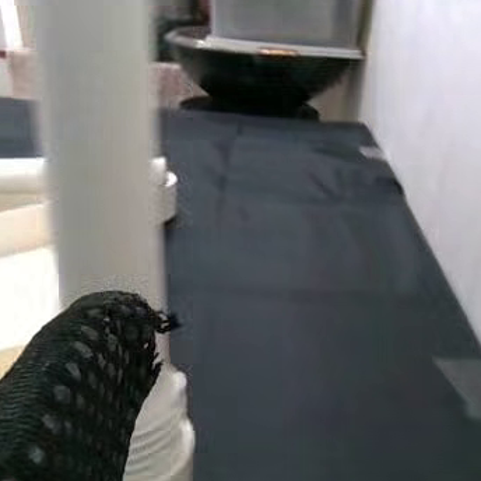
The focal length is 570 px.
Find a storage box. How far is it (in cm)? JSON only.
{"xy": [269, 2], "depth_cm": 91.2}
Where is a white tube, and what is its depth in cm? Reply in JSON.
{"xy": [91, 6], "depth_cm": 14.1}
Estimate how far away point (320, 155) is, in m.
0.75
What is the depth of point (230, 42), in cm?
92.9
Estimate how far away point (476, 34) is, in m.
0.48
